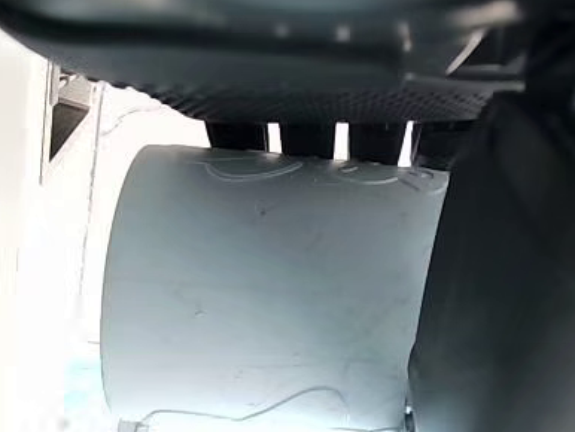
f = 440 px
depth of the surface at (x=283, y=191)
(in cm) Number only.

9.1

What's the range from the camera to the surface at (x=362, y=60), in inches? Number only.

2.1

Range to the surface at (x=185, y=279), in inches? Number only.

3.4

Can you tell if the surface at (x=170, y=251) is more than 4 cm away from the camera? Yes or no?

yes

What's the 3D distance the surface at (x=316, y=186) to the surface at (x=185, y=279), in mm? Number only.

32

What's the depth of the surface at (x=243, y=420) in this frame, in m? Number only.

0.085

